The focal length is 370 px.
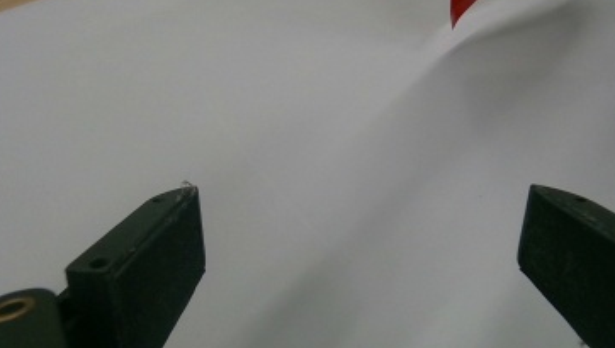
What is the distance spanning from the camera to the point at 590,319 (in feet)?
0.239

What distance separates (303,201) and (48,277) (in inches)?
4.42

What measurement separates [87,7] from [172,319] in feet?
0.967

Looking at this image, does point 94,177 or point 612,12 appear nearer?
point 94,177

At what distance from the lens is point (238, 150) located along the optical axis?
0.640 ft

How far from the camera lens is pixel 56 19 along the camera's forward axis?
0.277 meters

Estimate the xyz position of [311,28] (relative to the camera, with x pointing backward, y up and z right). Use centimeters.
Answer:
(-26.1, 10.3, 0.3)

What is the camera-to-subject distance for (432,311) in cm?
14.1

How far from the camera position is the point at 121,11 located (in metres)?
0.282

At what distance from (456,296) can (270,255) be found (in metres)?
0.078

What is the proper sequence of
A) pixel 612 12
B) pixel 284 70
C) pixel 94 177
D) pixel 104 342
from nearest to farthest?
pixel 104 342, pixel 94 177, pixel 284 70, pixel 612 12

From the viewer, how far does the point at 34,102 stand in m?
0.223

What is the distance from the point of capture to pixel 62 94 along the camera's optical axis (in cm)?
22.7

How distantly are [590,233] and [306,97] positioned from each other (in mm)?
167

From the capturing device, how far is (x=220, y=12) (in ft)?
0.907

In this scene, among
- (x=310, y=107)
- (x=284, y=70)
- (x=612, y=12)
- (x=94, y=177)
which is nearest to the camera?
(x=94, y=177)

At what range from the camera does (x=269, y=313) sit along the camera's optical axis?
144 mm

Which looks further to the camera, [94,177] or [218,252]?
[94,177]

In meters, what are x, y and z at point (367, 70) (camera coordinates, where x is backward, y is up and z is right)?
(-0.231, 0.065, 0.038)

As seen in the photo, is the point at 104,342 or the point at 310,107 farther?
the point at 310,107

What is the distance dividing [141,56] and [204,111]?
7.3 centimetres

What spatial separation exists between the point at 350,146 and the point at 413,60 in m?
0.086

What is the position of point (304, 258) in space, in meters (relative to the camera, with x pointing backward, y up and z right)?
(-0.157, -0.036, -0.001)
